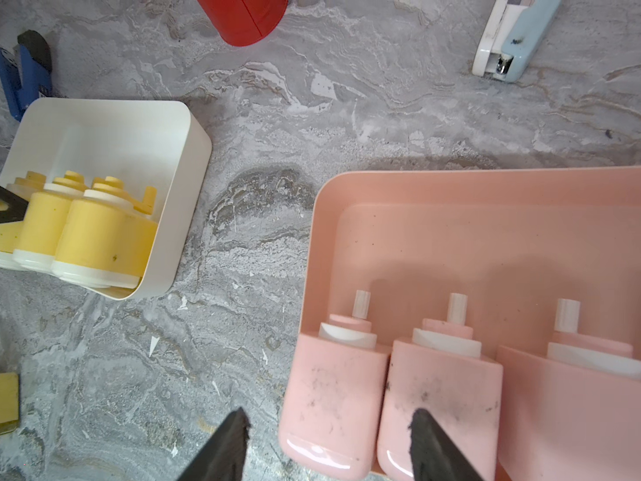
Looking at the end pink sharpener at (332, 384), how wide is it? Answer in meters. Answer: 0.052 m
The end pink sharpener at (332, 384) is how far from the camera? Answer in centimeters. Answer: 15.7 cm
